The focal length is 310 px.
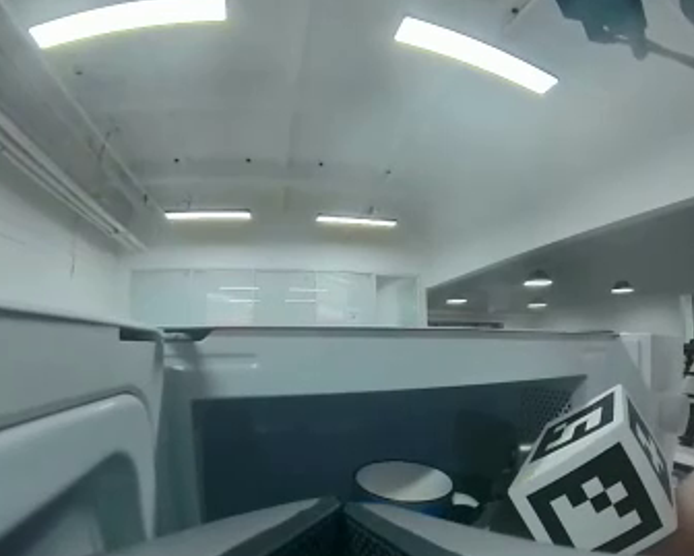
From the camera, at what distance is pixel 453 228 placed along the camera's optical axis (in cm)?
567.6

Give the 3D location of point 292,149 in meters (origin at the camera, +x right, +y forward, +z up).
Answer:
(-0.786, 4.580, 1.905)

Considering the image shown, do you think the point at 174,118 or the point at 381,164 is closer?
the point at 174,118

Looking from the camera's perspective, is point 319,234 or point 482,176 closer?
point 482,176

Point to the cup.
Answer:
(401,486)

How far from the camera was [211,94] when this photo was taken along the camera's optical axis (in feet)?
10.899

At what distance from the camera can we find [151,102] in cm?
324.4

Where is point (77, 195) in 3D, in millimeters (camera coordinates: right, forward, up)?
(-3079, 3005, 1119)

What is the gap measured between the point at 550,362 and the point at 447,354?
0.095 metres

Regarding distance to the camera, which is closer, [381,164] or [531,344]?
[531,344]

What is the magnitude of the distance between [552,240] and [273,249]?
14.659 feet

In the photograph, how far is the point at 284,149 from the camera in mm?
4576

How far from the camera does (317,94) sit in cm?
353.6

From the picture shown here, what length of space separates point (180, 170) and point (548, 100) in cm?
519.9

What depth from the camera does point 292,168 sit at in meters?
5.066

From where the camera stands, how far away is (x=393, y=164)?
16.548 ft

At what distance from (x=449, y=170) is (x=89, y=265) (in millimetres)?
5855

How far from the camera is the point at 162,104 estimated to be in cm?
331.5
